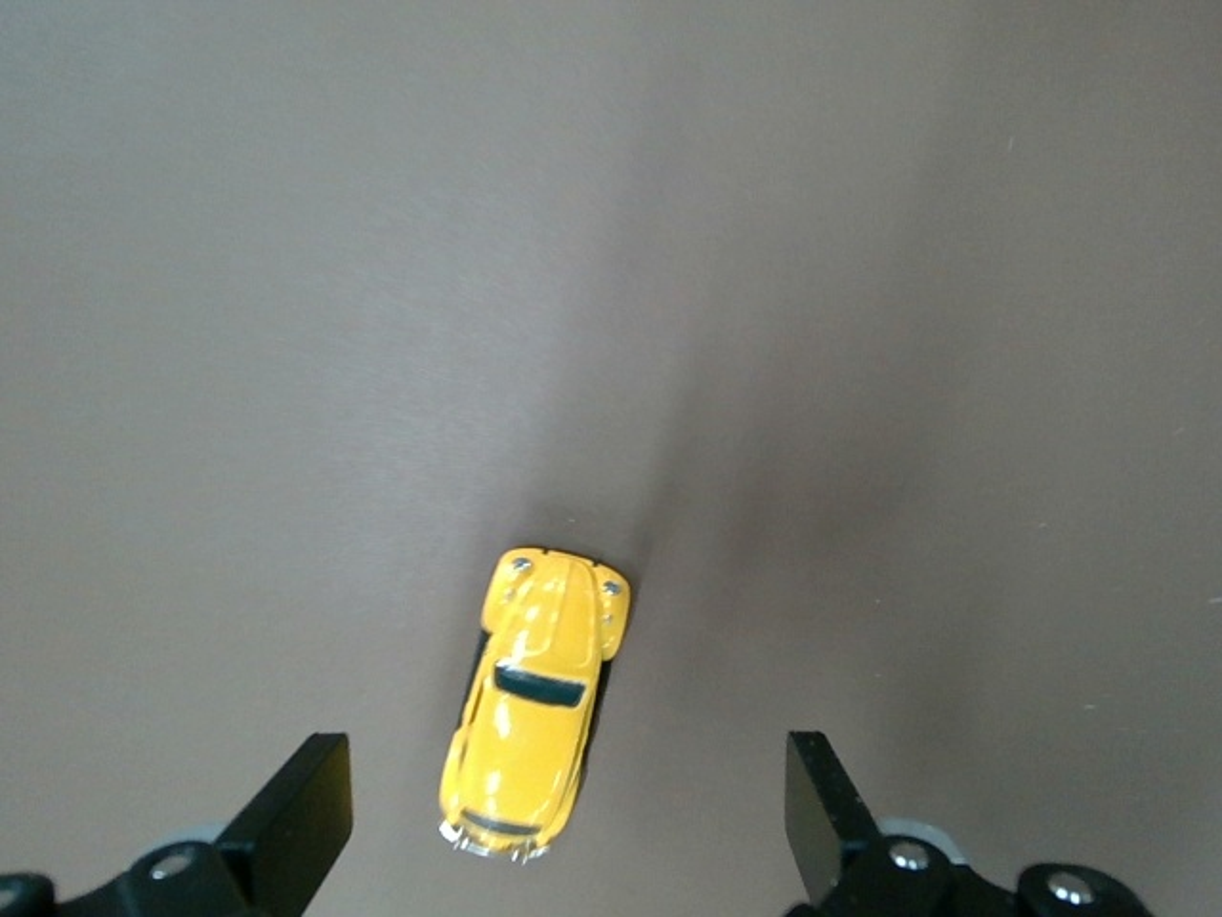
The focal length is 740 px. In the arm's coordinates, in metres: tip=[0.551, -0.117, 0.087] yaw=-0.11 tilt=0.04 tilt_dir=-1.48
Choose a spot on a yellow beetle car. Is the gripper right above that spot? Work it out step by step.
Yellow beetle car: at (554, 619)
Spot straight below the gripper: (583, 632)
Offset right in the image ≈ -0.009 m
Offset up in the image ≈ 0.004 m
Image right, in the arm's axes = (cos(yaw), sin(yaw)) = (cos(-0.11), sin(-0.11)) = (0.994, -0.110)
Image up, in the arm's axes = (-sin(yaw), cos(yaw)) = (0.110, 0.994)
Move = offset right × image right + offset up × image up = -0.009 × (0.994, -0.110) + 0.004 × (0.110, 0.994) = (-0.009, 0.005) m
New position = tip + move = (0.551, -0.117) + (-0.009, 0.005) = (0.542, -0.112) m
Length of the move = √((-0.009)² + 0.005²) = 0.010 m
Lined up (within 0.02 m)? 0.010 < 0.02, so yes
